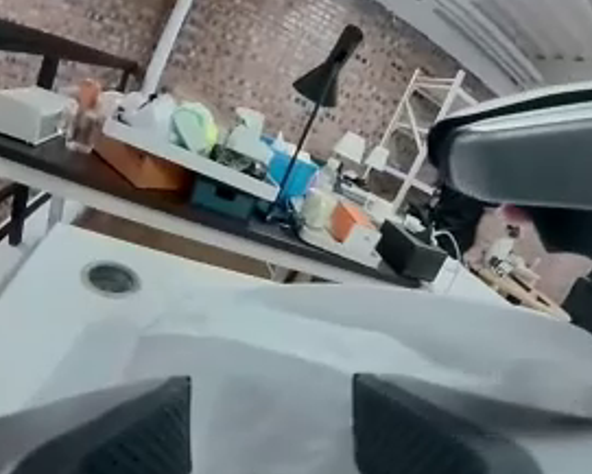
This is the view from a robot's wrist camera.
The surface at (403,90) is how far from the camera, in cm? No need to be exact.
I'd say 298 cm.
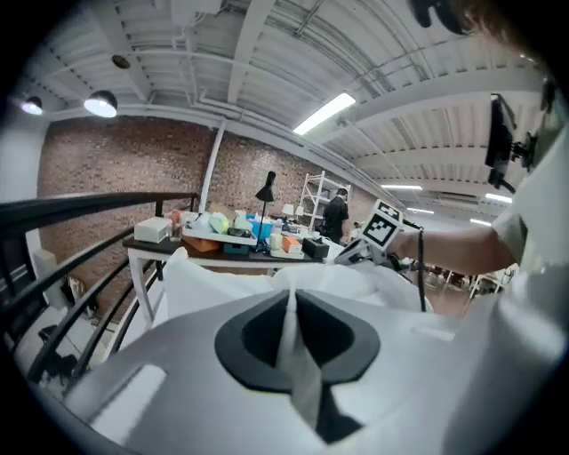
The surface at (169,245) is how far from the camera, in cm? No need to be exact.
I'd say 56 cm.
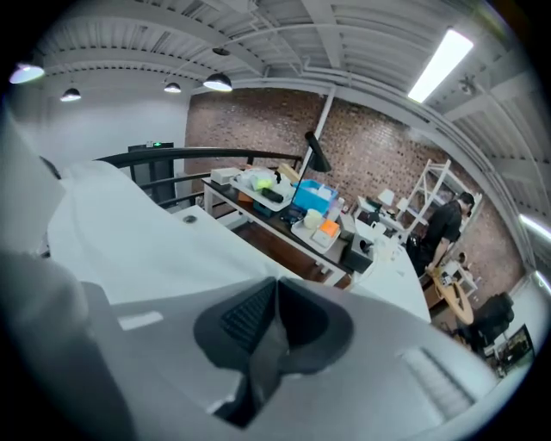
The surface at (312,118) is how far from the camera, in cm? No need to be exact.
I'd say 224 cm.
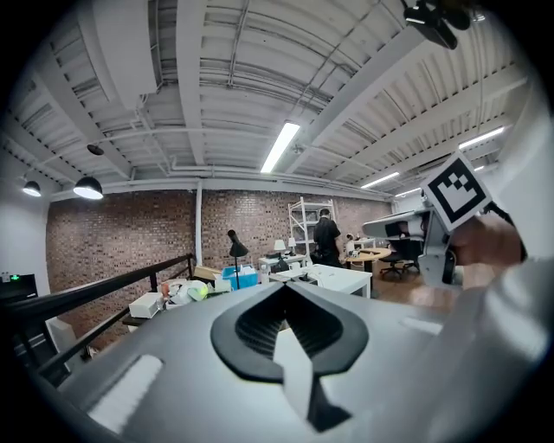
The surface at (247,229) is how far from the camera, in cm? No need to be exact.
I'd say 289 cm.
